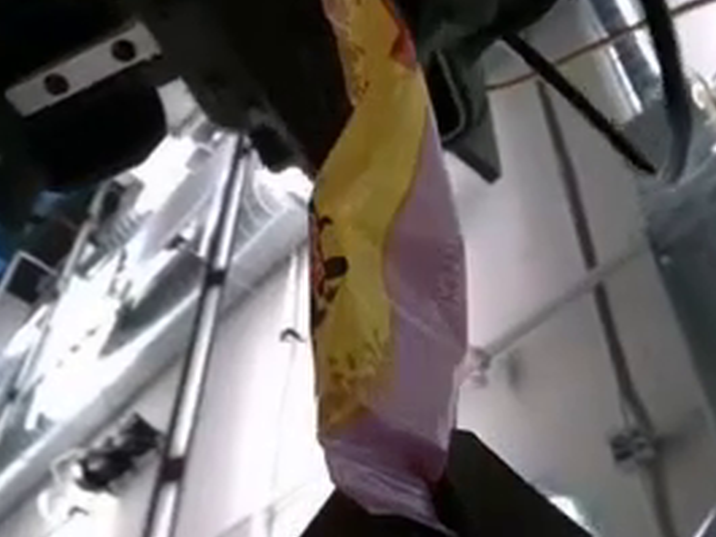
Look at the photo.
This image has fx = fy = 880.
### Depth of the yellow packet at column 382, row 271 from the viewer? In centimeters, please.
Roughly 9.3cm.

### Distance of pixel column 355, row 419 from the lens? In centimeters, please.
Around 8.7cm.

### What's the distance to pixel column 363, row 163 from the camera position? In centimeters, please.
9.8cm, roughly.

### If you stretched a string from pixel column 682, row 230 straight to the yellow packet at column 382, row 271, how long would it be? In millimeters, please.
That's roughly 3087mm.

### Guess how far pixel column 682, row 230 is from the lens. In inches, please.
It's about 117.5in away.

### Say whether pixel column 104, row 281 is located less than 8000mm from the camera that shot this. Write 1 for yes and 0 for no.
1

